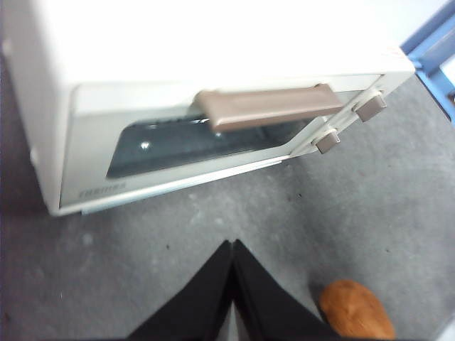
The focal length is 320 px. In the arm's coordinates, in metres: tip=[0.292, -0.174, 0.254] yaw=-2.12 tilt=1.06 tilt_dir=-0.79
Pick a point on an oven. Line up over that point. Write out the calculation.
Oven: at (178, 92)
Where the gripper would land: below the image
Offset right in the image ~ -0.026 m
Offset up in the image ~ 0.111 m
Image right, in the arm's axes = (cos(yaw), sin(yaw)) = (cos(-2.12), sin(-2.12)) = (-0.522, -0.853)
Image up, in the arm's axes = (-sin(yaw), cos(yaw)) = (0.853, -0.522)
Move = offset right * image right + offset up * image up = -0.026 * (-0.522, -0.853) + 0.111 * (0.853, -0.522) = (0.108, -0.036) m
Target = tip + move = (0.292, -0.174) + (0.108, -0.036) = (0.400, -0.210) m
Distance to move = sqrt(0.108**2 + (-0.036)**2) = 0.114 m
Lined up before the move (within 0.02 m)? 0.114 >= 0.02, so no
